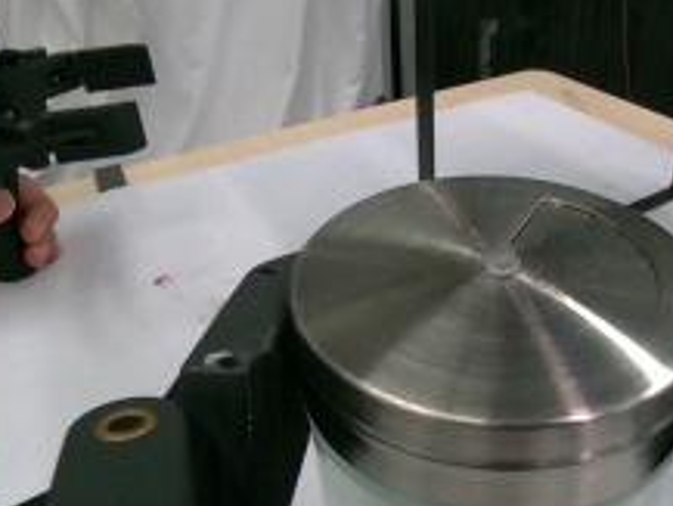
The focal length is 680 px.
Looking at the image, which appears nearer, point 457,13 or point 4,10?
point 4,10

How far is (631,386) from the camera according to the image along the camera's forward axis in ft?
0.220

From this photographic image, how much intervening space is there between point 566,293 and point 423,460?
2.7cm

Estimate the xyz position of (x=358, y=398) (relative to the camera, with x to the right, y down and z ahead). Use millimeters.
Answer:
(3, 15, 72)

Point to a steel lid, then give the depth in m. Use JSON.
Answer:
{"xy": [503, 302], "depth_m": 0.079}

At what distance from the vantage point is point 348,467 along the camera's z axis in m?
0.078

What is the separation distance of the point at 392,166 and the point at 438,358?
42.2 cm

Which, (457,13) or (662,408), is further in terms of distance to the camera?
(457,13)

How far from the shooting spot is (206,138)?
1742mm

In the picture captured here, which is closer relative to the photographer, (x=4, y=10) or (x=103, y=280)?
(x=103, y=280)

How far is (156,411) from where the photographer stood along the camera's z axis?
0.072 m

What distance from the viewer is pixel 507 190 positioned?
0.104 m

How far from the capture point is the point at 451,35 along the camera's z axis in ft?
6.447

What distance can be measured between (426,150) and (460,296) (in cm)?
23.2

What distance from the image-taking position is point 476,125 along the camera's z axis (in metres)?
0.536

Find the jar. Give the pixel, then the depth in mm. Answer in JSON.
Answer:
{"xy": [503, 405], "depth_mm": 66}

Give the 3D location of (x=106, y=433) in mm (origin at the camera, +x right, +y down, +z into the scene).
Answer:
(-22, 18, 70)

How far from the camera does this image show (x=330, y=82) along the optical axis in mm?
1749

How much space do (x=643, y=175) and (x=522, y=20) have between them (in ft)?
5.700
